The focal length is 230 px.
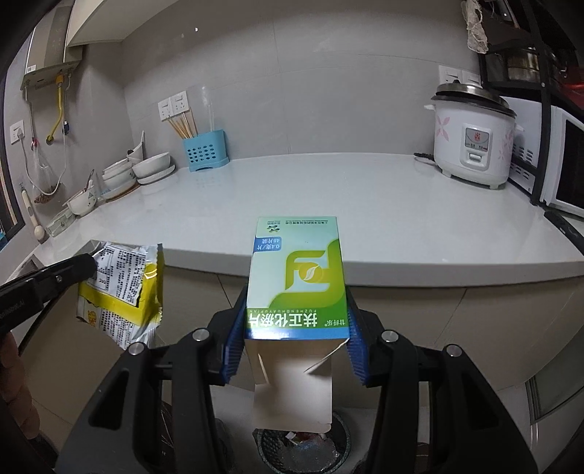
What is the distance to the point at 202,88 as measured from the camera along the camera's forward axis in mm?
642

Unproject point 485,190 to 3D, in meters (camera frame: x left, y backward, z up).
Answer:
(-0.442, -0.383, 0.110)

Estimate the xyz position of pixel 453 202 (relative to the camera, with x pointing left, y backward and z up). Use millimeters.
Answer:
(-289, -344, 65)

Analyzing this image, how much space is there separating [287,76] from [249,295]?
0.722 m

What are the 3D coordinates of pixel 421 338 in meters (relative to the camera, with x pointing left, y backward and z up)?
(-0.221, -0.331, -0.182)

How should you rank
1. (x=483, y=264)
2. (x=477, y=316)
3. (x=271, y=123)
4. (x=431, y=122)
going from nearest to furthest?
(x=483, y=264)
(x=477, y=316)
(x=431, y=122)
(x=271, y=123)

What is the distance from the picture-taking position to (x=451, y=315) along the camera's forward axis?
0.933ft

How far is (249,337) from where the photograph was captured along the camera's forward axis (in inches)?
3.63

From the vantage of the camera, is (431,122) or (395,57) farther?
(431,122)

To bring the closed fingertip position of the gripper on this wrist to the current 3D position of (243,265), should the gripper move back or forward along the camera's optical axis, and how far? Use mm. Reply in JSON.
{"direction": "forward", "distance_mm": 160}

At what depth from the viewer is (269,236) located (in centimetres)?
12.4

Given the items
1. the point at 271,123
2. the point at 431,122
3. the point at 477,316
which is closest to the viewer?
the point at 477,316

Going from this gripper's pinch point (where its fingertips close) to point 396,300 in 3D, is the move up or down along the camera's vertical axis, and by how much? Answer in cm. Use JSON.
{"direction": "down", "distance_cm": 5.3}

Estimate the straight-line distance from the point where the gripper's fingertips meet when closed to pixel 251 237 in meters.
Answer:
0.198

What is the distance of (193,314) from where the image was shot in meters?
0.453

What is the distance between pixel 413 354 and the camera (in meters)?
0.064

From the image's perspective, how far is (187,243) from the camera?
32.1cm

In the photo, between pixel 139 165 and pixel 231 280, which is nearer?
pixel 231 280

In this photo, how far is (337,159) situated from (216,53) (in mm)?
591

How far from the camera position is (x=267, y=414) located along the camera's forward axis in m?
0.099

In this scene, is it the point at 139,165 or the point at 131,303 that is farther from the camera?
the point at 139,165

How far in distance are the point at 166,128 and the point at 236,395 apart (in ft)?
3.977

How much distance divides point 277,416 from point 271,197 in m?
0.378

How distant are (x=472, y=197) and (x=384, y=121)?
384 mm

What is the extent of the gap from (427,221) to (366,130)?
45.8cm

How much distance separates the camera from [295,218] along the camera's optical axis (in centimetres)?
13.1

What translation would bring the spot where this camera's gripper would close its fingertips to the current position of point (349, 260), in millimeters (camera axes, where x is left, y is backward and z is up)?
(-57, -120, 10)
